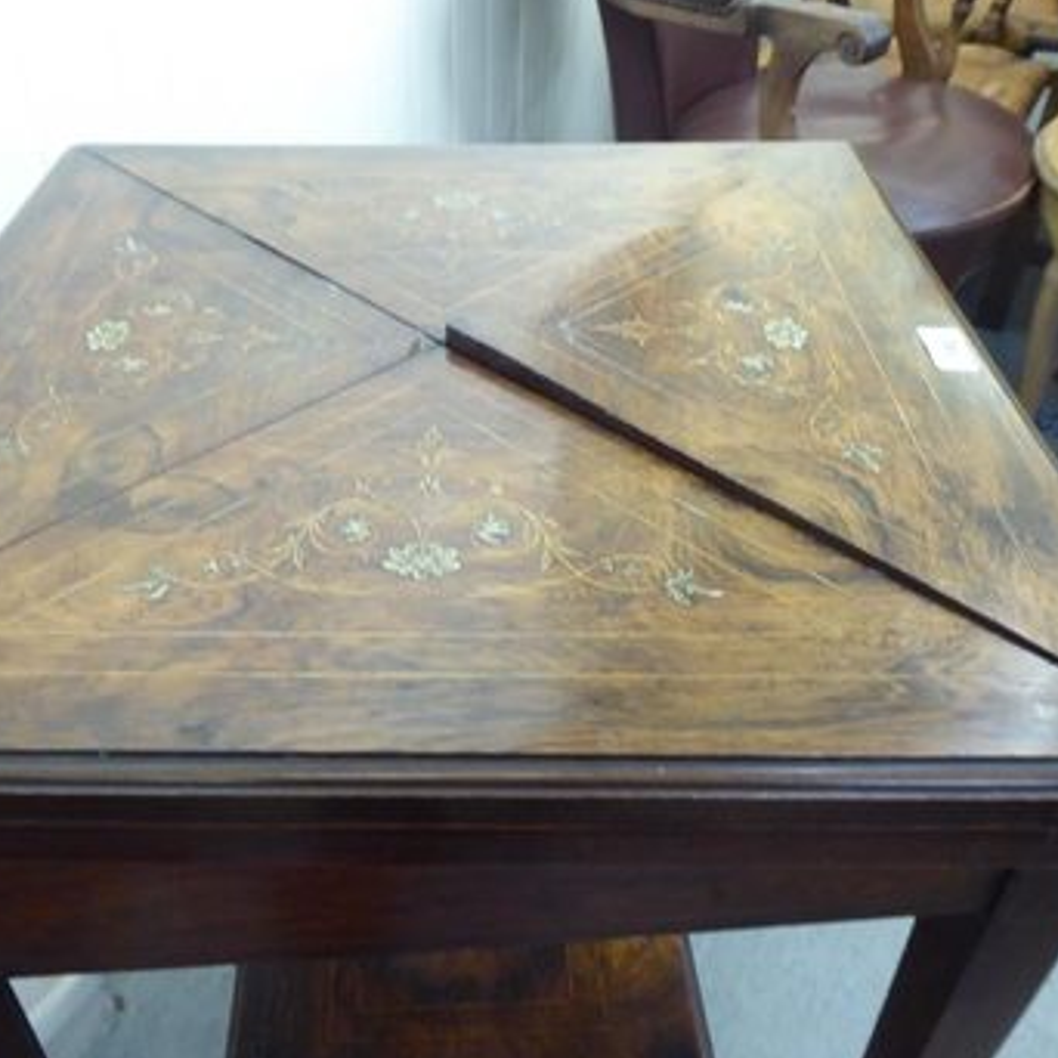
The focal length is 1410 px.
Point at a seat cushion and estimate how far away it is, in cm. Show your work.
Pixel: (898, 143)
Edge pixels: (706, 97), (1031, 180)
Apparent size = sqrt((1031 - 706)**2 + (180 - 97)**2) = 335 px
Physical size ~ 38.1 cm
Depth = focal length * physical size / apparent size = 1410 * 38.1 / 335 = 160.4 cm
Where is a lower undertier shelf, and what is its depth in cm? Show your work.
Pixel: (474, 1044)
Edge pixels: (233, 1050), (703, 1037)
Apparent size = sqrt((703 - 233)**2 + (1050 - 1037)**2) = 470 px
Physical size ~ 32.9 cm
Depth = focal length * physical size / apparent size = 1410 * 32.9 / 470 = 98.7 cm
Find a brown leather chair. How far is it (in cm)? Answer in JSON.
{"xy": [808, 100], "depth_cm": 171.2}
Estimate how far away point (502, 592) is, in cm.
69.3
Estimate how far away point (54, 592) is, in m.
0.69
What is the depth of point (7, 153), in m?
1.03
